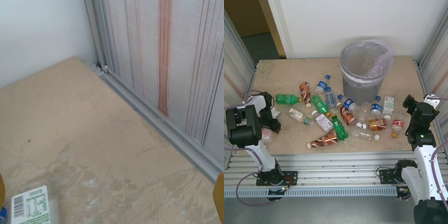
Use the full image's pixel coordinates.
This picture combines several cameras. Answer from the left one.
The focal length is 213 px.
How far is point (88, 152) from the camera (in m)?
0.394
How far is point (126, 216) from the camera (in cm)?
30.2
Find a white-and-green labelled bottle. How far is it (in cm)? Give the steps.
Location: (35, 212)
Opposite edges: (11, 205), (58, 205)
Apparent span = 58 - 11 = 47 px
Real span ≈ 6.9 cm
Depth = focal length · real span / apparent span = 213 · 6.9 / 47 = 31.3 cm
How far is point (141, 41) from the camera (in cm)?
44.4
